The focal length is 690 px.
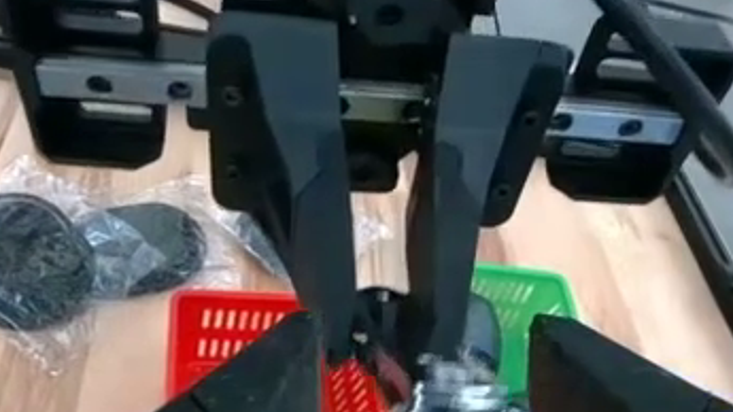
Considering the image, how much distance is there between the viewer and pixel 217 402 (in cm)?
7.2

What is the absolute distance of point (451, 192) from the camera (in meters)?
0.15

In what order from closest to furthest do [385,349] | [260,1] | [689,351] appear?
[385,349] → [260,1] → [689,351]

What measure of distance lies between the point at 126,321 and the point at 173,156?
15.2cm

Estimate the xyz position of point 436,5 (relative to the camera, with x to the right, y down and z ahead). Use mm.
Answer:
(18, -51, 176)

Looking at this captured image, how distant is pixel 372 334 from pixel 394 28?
0.271 feet

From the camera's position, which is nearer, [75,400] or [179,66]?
[179,66]

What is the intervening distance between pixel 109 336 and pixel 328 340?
323 millimetres

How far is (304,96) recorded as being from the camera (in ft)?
0.51

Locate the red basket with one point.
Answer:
(245, 332)

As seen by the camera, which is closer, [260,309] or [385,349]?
[385,349]

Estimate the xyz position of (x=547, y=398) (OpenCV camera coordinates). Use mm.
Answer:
(25, 27, 96)

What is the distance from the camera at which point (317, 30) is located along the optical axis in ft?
0.52

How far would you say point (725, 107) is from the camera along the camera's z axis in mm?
2878

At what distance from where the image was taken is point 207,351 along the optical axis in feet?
1.34

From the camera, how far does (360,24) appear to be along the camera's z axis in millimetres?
175

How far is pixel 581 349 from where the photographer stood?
0.293 ft

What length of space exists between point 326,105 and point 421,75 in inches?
1.60
